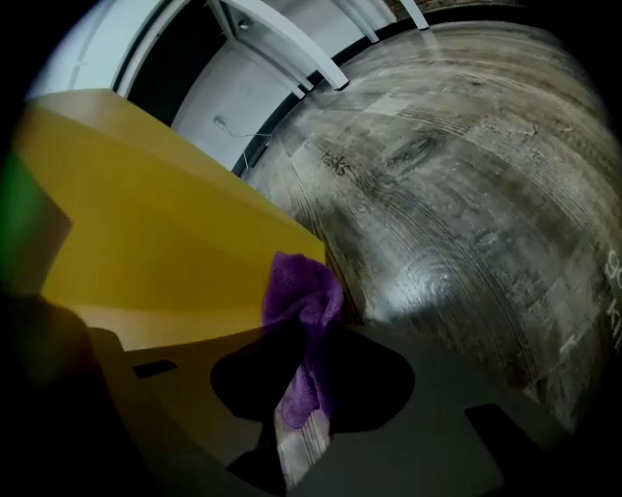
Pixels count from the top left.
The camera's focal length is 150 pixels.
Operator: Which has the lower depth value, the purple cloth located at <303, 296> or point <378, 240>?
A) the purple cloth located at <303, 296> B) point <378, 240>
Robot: A) the purple cloth located at <303, 296>
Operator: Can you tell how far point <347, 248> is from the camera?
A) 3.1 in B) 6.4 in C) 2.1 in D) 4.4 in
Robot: B) 6.4 in
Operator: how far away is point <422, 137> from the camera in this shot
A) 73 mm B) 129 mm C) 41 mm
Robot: B) 129 mm
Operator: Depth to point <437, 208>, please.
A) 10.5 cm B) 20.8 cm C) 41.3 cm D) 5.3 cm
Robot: A) 10.5 cm
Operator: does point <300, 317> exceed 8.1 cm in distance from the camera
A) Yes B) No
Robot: A) Yes
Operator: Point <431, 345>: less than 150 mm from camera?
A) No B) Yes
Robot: B) Yes
